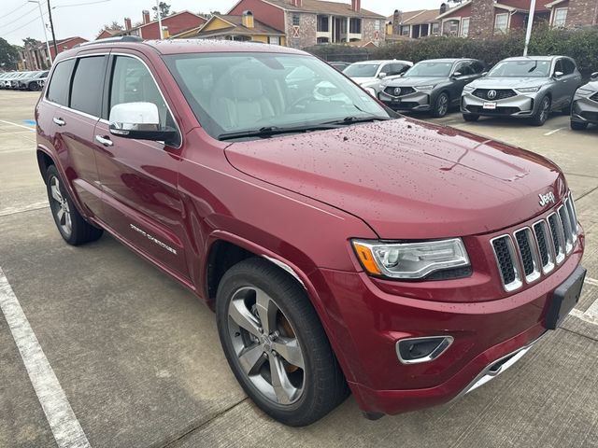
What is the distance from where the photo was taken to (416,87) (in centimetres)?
1256

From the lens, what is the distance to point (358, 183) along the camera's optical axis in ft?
6.53

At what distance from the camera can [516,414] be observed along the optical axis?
92.6 inches

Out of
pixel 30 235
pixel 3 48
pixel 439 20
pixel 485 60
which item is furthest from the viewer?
pixel 3 48

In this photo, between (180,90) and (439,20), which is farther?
(439,20)

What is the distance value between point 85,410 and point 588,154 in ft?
28.5

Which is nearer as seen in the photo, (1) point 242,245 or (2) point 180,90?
(1) point 242,245

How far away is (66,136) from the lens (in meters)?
3.96

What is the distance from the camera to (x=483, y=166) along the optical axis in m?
2.26

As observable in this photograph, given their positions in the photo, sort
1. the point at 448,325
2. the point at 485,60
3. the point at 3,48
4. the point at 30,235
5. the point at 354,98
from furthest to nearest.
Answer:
the point at 3,48, the point at 485,60, the point at 30,235, the point at 354,98, the point at 448,325

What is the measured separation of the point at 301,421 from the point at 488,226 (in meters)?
1.20

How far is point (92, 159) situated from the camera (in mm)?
3559

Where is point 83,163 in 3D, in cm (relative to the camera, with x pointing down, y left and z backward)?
(-47, 169, -374)

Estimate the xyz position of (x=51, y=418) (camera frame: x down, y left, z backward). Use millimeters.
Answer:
(968, 1228, -2375)

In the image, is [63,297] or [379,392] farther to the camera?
[63,297]

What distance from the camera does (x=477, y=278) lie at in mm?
1790

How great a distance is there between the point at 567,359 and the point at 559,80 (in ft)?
36.1

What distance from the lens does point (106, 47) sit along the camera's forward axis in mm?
3551

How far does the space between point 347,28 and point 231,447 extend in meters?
59.6

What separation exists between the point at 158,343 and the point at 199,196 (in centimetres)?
113

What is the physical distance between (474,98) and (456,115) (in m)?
2.51

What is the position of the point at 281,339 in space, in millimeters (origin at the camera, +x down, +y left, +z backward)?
(533, 80, -2207)

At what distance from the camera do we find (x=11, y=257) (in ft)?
14.3
